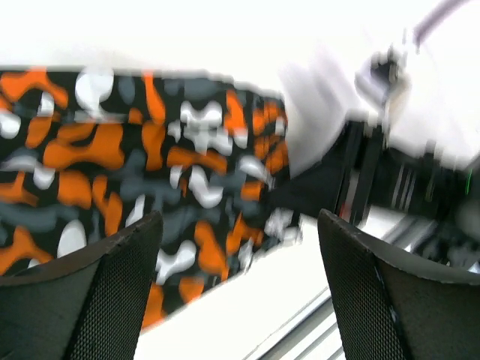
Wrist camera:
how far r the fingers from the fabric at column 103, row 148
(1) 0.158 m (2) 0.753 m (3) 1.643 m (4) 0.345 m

(1) 0.158 m

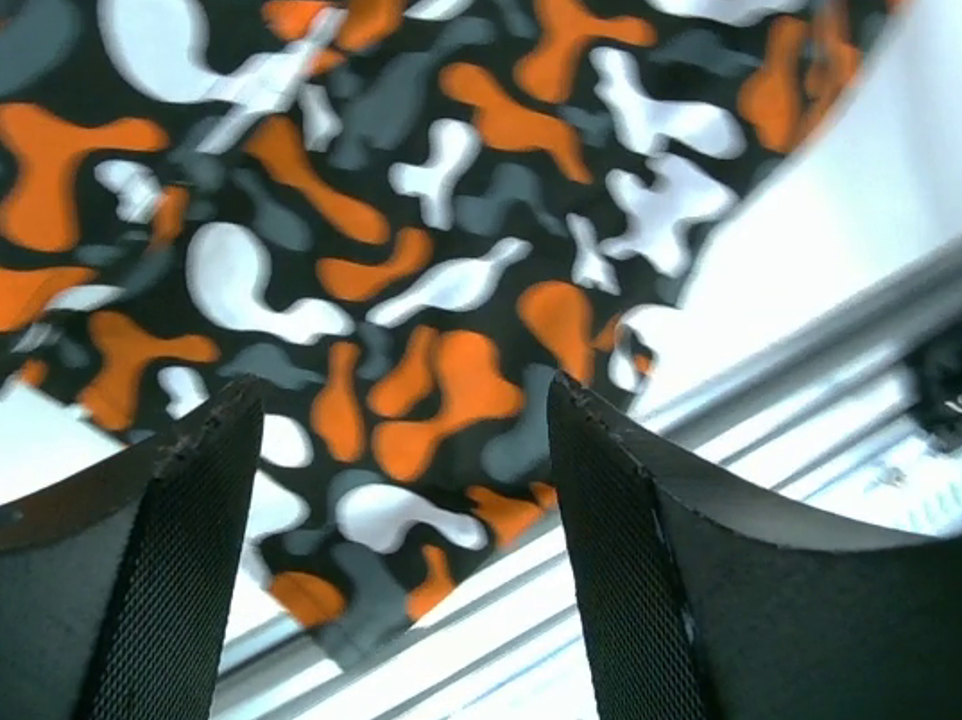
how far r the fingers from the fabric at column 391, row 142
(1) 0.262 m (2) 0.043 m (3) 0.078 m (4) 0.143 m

(4) 0.143 m

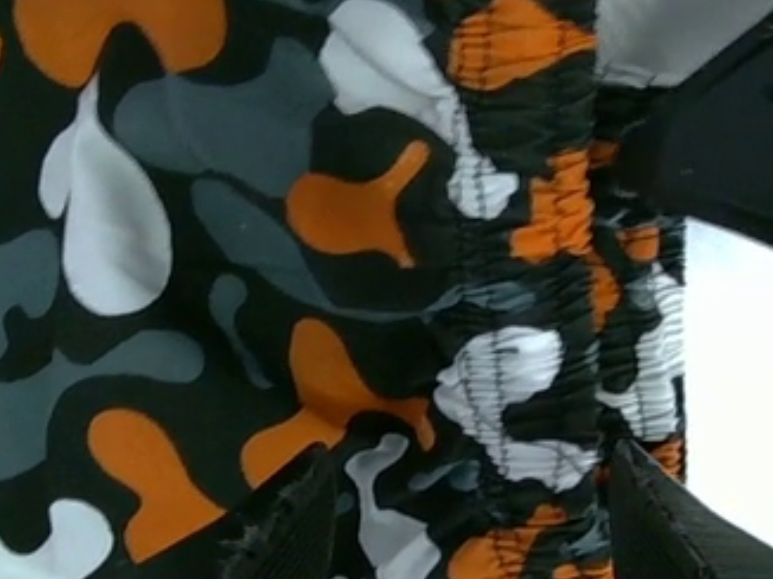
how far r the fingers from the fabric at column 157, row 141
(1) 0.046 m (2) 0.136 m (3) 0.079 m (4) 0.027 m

(3) 0.079 m

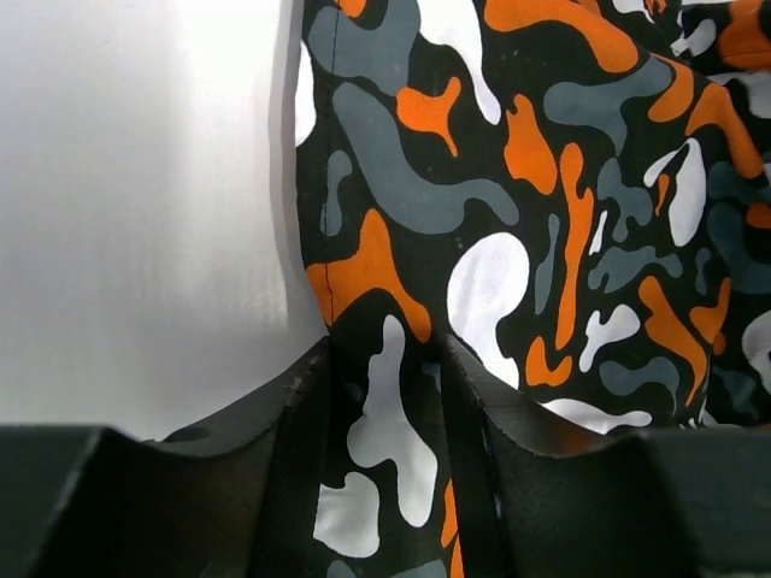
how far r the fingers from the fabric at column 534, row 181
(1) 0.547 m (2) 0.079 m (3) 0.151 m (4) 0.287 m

(2) 0.079 m

